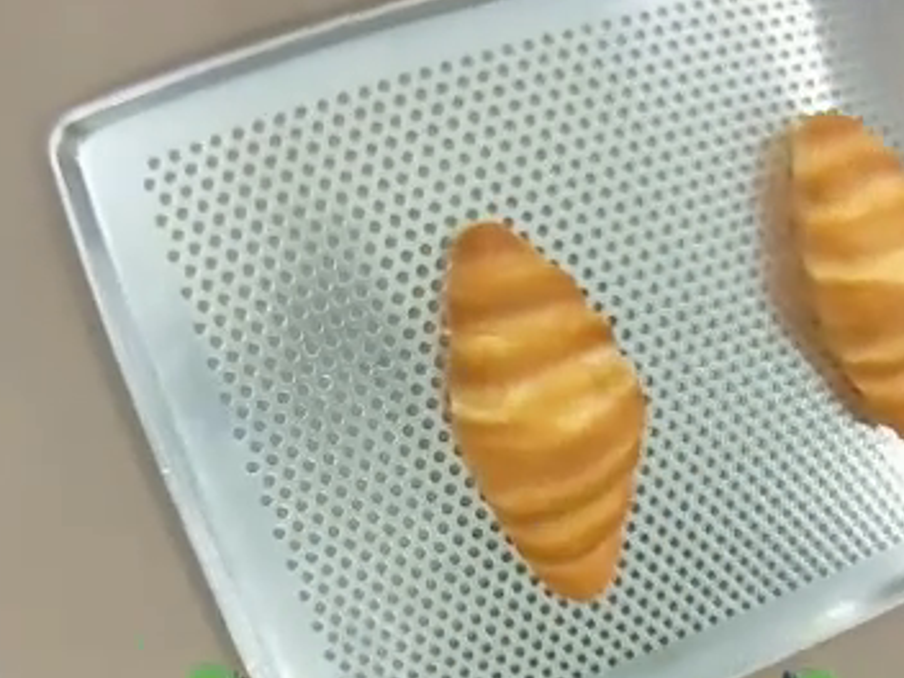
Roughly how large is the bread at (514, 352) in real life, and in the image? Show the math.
Real size ≈ 12.8 cm
Opposite edges: (455, 243), (621, 547)
Size in the image = √((621 - 455)² + (547 - 243)²) = 346 px
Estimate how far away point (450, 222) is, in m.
0.341
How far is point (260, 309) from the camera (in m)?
0.334
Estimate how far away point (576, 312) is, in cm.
32.0
